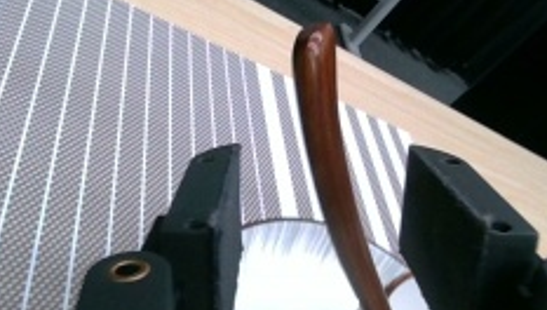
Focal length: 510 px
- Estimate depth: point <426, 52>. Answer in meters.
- 2.724 meters
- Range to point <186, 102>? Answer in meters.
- 0.280 meters
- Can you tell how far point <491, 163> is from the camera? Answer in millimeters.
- 495 millimeters
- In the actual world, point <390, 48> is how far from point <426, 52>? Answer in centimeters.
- 24.6 centimeters
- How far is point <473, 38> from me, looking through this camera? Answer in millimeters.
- 2665 millimeters
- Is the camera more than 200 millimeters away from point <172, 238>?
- no
